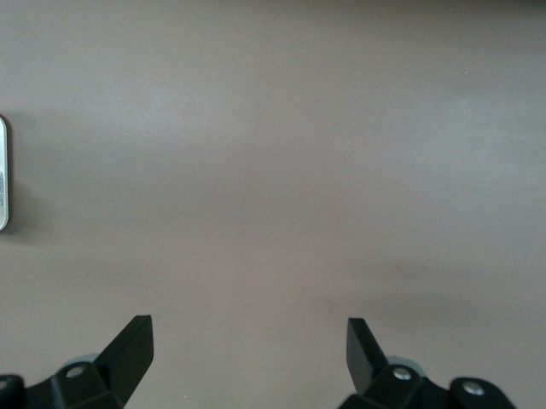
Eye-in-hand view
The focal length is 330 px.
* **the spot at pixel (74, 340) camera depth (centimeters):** 62.7
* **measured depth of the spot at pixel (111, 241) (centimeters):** 60.3
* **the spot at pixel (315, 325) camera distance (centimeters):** 61.5
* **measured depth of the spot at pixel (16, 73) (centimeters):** 57.1
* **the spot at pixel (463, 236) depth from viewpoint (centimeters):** 59.1
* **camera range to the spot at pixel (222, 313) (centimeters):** 61.6
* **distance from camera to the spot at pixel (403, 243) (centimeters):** 59.5
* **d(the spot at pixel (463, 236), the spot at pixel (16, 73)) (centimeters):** 84.1
